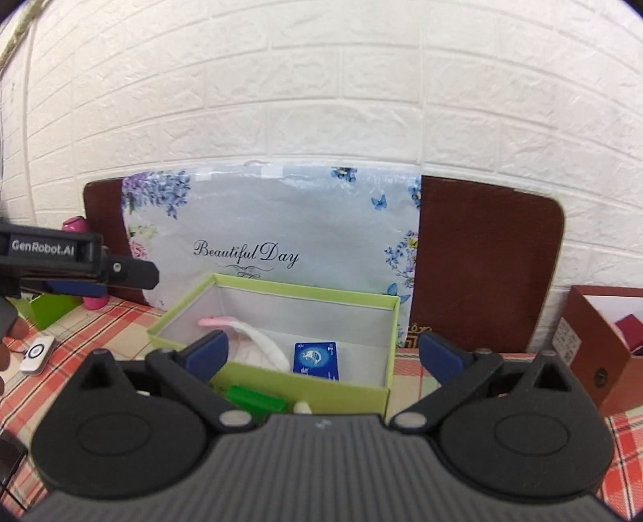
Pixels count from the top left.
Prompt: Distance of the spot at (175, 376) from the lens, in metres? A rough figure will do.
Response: 0.07 m

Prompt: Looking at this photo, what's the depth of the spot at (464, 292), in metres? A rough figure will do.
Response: 0.37 m

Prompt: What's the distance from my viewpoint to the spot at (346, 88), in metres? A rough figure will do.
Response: 0.33 m

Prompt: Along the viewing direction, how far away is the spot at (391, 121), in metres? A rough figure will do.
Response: 0.33 m

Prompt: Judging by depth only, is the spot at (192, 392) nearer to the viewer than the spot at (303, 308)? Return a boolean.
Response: true

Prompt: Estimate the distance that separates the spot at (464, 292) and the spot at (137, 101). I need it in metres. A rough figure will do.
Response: 0.60 m

